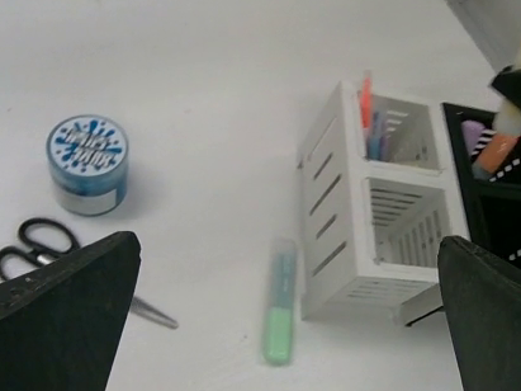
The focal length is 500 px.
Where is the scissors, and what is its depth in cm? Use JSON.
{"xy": [39, 254], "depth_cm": 41.7}
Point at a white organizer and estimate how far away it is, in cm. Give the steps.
Pixel: (394, 197)
Edges: (302, 203), (461, 200)
Size in the image = sqrt((461 - 302)^2 + (203 - 200)^2) = 159 px
Actual size ≈ 15.3 cm
Distance = focal length * actual size / size in the image = 500 * 15.3 / 159 = 48.1 cm
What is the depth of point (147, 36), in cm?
57.3
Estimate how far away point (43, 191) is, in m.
0.450
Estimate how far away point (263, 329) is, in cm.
45.4
